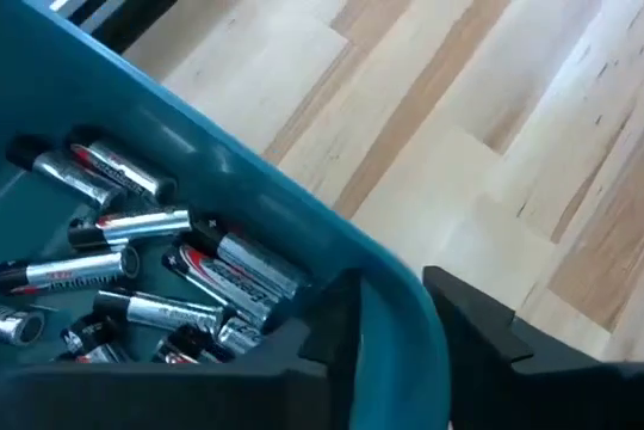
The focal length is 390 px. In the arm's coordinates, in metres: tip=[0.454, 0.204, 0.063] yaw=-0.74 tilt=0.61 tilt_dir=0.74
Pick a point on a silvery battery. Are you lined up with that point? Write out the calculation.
Silvery battery: at (137, 308)
Where the gripper would land, going straight down: (397, 285)
Offset right in the picture ≈ -0.097 m
Offset up in the picture ≈ -0.006 m
Picture right, in the arm's axes = (cos(yaw), sin(yaw)) = (cos(-0.74), sin(-0.74)) = (0.738, -0.674)
Picture up, in the arm's axes = (-sin(yaw), cos(yaw)) = (0.674, 0.738)
Move = offset right · picture right + offset up · picture up = -0.097 · (0.738, -0.674) + (-0.006) · (0.674, 0.738) = (-0.076, 0.061) m
Target = tip + move = (0.454, 0.204) + (-0.076, 0.061) = (0.378, 0.265) m
Distance to move = √((-0.076)² + 0.061²) = 0.097 m
Lined up (within 0.02 m)? 0.097 ≥ 0.02, so no
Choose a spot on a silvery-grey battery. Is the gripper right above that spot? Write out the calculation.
Silvery-grey battery: at (31, 154)
Where the gripper would land, going straight down: (397, 285)
Offset right in the picture ≈ -0.147 m
Offset up in the picture ≈ 0.057 m
Picture right, in the arm's axes = (cos(yaw), sin(yaw)) = (cos(-0.74), sin(-0.74)) = (0.738, -0.674)
Picture up, in the arm's axes = (-sin(yaw), cos(yaw)) = (0.674, 0.738)
Move = offset right · picture right + offset up · picture up = -0.147 · (0.738, -0.674) + 0.057 · (0.674, 0.738) = (-0.070, 0.141) m
Target = tip + move = (0.454, 0.204) + (-0.070, 0.141) = (0.384, 0.345) m
Distance to move = √((-0.070)² + 0.141²) = 0.157 m
Lined up (within 0.02 m)? 0.157 ≥ 0.02, so no
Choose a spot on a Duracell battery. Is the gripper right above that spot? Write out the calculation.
Duracell battery: at (90, 141)
Where the gripper would land, going straight down: (397, 285)
Offset right in the picture ≈ -0.122 m
Offset up in the picture ≈ 0.062 m
Picture right, in the arm's axes = (cos(yaw), sin(yaw)) = (cos(-0.74), sin(-0.74)) = (0.738, -0.674)
Picture up, in the arm's axes = (-sin(yaw), cos(yaw)) = (0.674, 0.738)
Move = offset right · picture right + offset up · picture up = -0.122 · (0.738, -0.674) + 0.062 · (0.674, 0.738) = (-0.048, 0.128) m
Target = tip + move = (0.454, 0.204) + (-0.048, 0.128) = (0.406, 0.332) m
Distance to move = √((-0.048)² + 0.128²) = 0.137 m
Lined up (within 0.02 m)? 0.137 ≥ 0.02, so no
